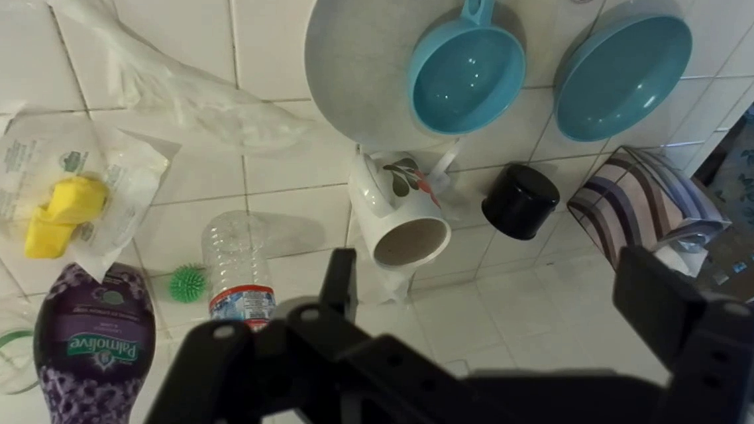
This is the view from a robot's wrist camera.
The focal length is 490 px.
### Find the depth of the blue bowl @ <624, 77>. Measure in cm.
50.9 cm

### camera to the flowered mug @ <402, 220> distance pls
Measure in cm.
43.6 cm

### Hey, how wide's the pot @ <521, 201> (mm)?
75 mm

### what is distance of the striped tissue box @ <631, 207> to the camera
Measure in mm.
611 mm

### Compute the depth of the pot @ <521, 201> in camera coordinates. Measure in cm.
54.5 cm

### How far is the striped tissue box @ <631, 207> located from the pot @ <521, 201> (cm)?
16.8 cm

